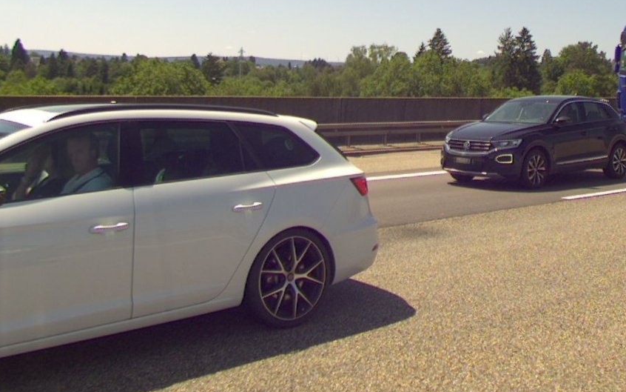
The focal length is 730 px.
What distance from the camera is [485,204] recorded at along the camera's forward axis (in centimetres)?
1005

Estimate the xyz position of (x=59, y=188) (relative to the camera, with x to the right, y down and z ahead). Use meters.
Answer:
(-1.38, -0.05, 4.18)

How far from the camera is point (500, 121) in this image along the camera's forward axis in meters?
12.5

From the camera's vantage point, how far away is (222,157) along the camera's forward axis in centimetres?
463

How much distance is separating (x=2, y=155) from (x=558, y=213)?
7.33 meters

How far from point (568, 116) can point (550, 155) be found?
30.3 inches

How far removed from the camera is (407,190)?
38.5ft

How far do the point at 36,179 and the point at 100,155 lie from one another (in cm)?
81

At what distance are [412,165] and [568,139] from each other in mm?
4131

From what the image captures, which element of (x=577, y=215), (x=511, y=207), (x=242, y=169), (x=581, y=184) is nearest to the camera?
(x=242, y=169)

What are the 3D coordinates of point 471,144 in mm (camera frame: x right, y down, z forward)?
(2679, -838, 12194)

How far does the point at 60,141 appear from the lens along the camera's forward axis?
4.15m

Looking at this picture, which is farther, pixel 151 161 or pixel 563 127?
pixel 563 127

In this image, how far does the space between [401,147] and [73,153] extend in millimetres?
15870

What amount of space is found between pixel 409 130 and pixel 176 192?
654 inches

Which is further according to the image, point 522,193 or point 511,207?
point 522,193

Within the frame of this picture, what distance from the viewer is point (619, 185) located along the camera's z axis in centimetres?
1221

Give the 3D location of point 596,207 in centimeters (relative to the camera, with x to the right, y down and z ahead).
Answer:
(389, 15, 992)

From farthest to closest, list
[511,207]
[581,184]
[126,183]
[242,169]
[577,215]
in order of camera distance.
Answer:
1. [581,184]
2. [511,207]
3. [577,215]
4. [242,169]
5. [126,183]

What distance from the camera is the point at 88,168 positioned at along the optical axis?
14.9ft

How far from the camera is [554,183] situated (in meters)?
12.5

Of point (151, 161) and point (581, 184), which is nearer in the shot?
point (151, 161)

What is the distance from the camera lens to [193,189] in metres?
4.50
